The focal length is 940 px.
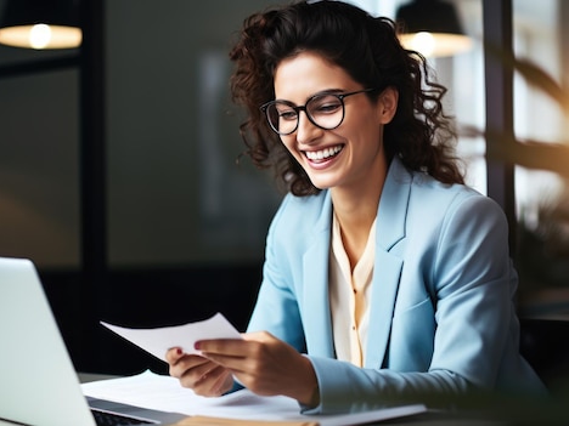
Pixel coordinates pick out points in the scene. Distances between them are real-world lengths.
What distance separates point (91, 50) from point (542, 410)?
3837 millimetres

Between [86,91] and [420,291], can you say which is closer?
[420,291]

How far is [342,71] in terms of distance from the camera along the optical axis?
5.62 ft

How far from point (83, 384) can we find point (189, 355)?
0.23 meters

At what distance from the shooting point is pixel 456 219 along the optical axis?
158 cm

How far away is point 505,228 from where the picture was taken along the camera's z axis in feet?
5.18

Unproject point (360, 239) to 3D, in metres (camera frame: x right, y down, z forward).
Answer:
(0.15, 0.05, 1.79)

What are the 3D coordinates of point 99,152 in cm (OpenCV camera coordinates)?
(-79, -26, 398)

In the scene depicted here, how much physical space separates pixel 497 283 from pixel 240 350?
554mm

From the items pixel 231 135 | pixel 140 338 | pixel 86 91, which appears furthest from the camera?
pixel 231 135

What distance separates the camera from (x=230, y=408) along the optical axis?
1255 mm

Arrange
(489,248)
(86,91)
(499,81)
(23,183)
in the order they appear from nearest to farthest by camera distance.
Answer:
(489,248) → (499,81) → (86,91) → (23,183)

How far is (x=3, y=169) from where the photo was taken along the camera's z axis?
534cm

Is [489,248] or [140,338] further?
[489,248]

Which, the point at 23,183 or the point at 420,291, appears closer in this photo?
the point at 420,291

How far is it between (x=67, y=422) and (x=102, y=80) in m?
3.06

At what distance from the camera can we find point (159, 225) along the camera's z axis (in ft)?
20.5

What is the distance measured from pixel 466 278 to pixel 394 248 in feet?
0.51

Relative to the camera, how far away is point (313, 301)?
1.73 metres

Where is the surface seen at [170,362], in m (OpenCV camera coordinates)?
(-0.16, 0.21, 1.33)

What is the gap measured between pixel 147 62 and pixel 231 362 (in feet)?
17.4

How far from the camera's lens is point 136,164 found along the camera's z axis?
623 centimetres

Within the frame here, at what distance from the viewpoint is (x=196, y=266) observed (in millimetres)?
5821
